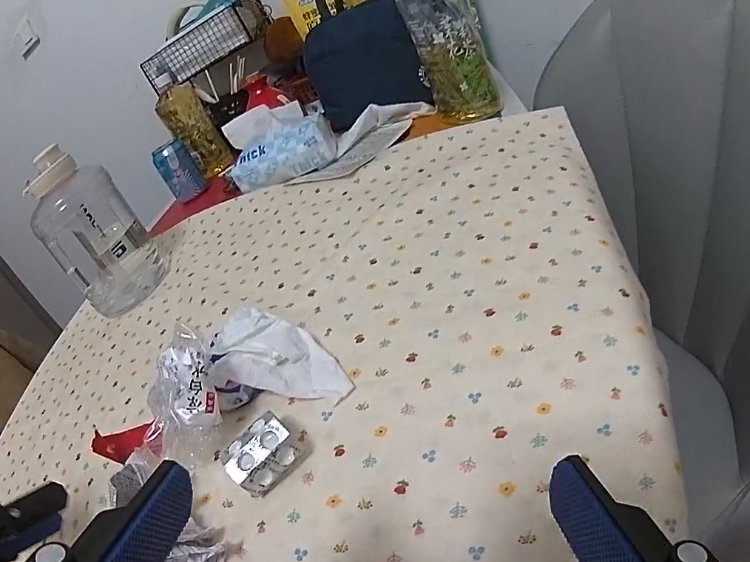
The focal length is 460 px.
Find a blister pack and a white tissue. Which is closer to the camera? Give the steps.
Blister pack: at (265, 451), depth ≈ 24.0 cm
White tissue: at (280, 357), depth ≈ 29.8 cm
Depths: 24.0 < 29.8
Answer: blister pack
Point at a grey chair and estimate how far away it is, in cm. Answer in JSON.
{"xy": [739, 180], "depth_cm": 34.3}
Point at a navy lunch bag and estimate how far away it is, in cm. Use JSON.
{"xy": [365, 46], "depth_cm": 54.3}
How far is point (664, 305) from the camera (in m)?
0.529
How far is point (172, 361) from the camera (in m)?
0.278
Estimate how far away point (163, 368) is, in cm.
28.4
